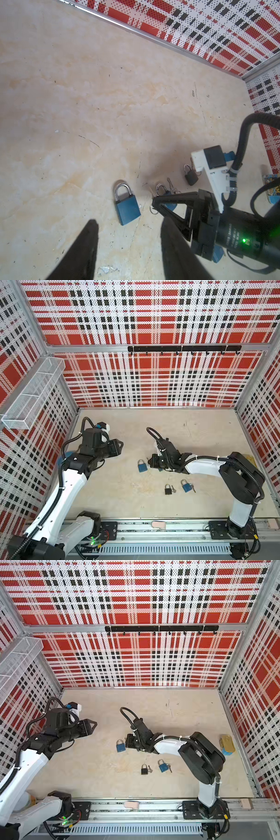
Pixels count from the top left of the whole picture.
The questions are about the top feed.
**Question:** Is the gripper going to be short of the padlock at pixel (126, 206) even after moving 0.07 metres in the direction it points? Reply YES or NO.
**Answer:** YES.

